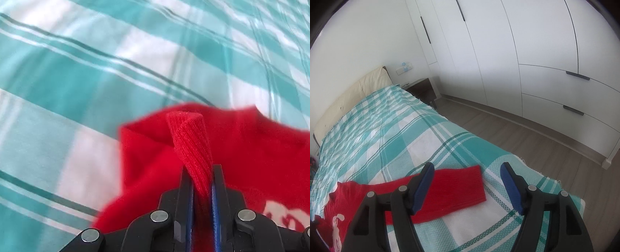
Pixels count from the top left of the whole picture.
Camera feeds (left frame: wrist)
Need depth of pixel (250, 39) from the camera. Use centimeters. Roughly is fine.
45 centimeters
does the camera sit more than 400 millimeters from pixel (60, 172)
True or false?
false
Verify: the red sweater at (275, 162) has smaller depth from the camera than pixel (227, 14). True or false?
true
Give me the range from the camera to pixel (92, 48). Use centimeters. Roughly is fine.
26 centimeters
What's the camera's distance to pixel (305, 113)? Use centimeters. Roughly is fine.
37 centimeters
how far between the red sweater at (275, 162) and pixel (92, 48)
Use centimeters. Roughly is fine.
29 centimeters
